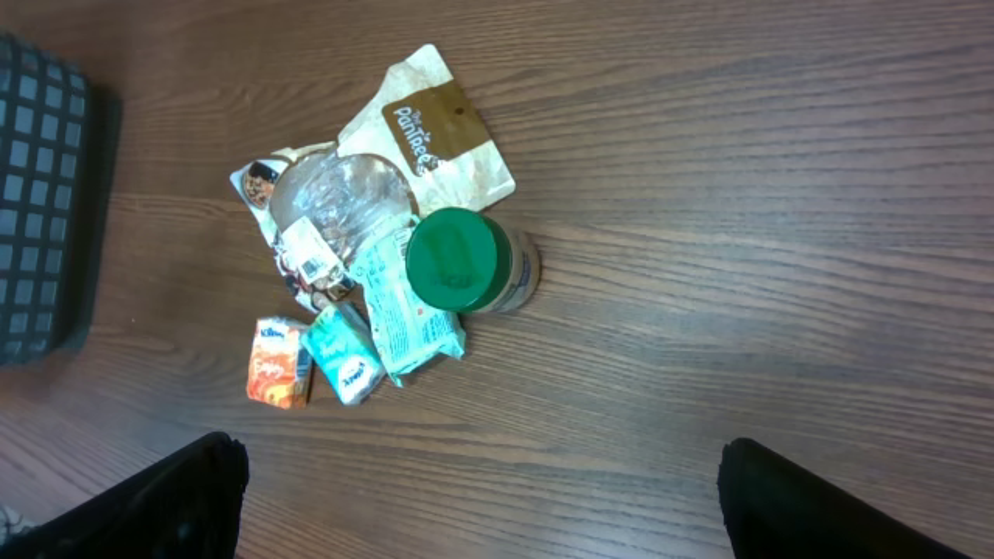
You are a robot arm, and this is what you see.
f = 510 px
Question: In this wrist-cam shot, is the green-lidded jar right of the fingers? Answer in JSON.
Answer: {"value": false}

Question: how far forward must the claw go to be level with the green-lidded jar
Give it in cm. Answer in JSON.
Answer: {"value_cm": 21.3}

